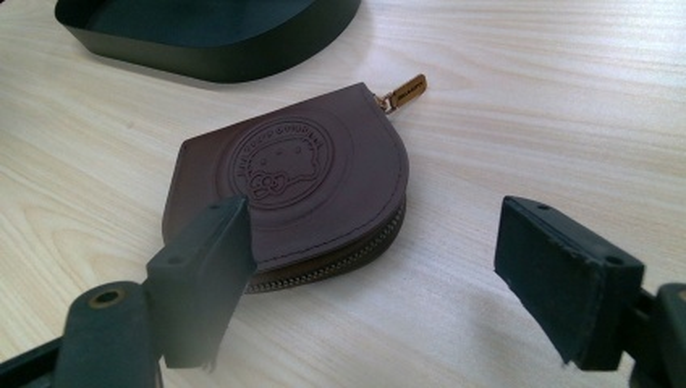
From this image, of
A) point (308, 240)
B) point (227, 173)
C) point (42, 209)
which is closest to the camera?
point (308, 240)

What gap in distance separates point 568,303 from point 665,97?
5.60 inches

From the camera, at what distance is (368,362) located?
5.08 inches

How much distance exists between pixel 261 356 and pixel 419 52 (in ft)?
0.59

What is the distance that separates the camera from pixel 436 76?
193mm

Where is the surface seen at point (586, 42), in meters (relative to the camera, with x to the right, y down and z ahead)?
(0.125, -0.078, 0.179)

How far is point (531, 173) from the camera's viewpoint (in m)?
0.15

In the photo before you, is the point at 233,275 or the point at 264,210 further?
the point at 264,210

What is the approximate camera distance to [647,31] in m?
0.17

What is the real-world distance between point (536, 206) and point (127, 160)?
0.23m

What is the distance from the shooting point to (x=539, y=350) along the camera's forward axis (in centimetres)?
11.8

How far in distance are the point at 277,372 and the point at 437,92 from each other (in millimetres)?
153

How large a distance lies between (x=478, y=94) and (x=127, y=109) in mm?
238

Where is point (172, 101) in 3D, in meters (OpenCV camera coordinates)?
(-0.118, -0.064, 0.244)

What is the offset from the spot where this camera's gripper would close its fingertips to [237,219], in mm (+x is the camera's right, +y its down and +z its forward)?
(-35, 0, -25)

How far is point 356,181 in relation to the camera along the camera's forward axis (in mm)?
141

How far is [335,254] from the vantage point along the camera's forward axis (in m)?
0.13

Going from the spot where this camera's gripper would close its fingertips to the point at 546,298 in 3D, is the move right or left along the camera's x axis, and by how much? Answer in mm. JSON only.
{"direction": "right", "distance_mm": 36}

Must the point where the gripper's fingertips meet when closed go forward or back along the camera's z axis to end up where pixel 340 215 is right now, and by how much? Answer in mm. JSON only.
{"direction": "forward", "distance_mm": 22}

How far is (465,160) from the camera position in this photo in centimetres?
16.2

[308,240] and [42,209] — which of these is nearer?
[308,240]

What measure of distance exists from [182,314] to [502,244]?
79 millimetres

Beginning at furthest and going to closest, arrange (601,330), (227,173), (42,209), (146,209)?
(42,209), (146,209), (227,173), (601,330)

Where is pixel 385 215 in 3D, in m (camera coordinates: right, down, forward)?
(0.016, 0.008, 0.132)

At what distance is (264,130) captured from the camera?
0.17 m

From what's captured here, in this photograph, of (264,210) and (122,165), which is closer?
(264,210)

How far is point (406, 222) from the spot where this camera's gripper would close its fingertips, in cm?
4.6
